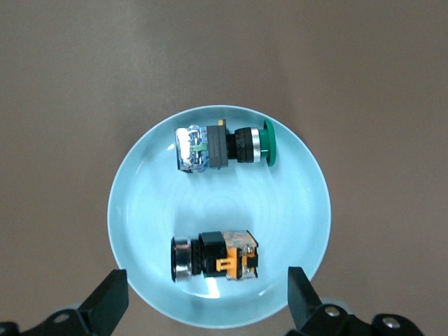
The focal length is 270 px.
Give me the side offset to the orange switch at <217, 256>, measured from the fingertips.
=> Right by 0.004 m.
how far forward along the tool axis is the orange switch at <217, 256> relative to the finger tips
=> 0.041 m.
